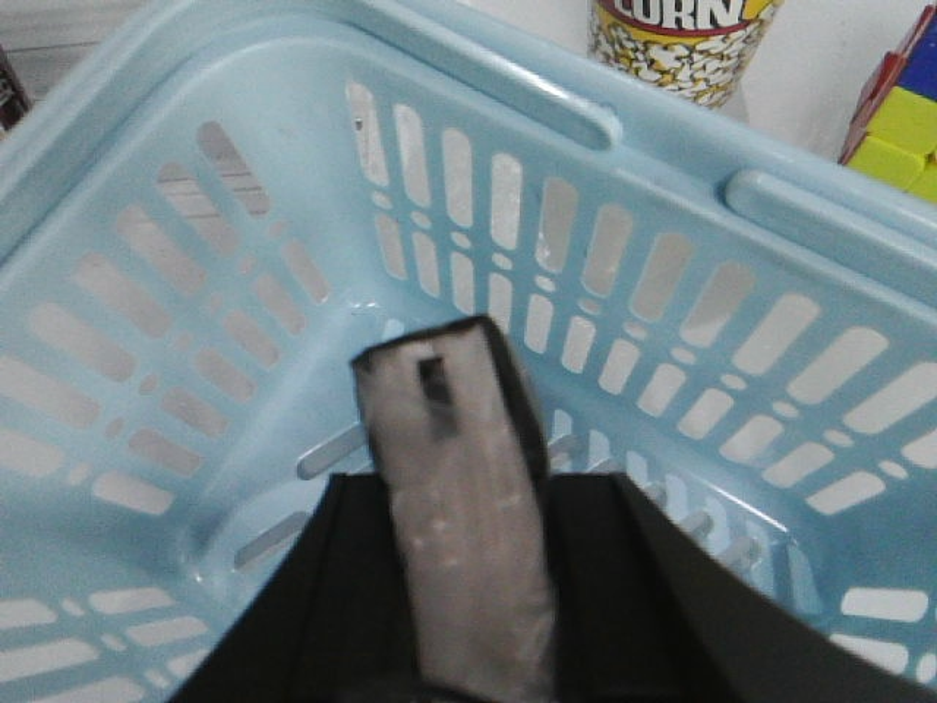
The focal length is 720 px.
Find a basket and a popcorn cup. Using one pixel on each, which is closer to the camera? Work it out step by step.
Basket: pixel (271, 186), depth: about 27.0 cm
Popcorn cup: pixel (691, 47), depth: about 34.3 cm
Depths: 27.0 < 34.3
Closer to the camera: basket
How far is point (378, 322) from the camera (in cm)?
36.1
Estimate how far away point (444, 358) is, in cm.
10.5
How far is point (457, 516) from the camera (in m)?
0.10
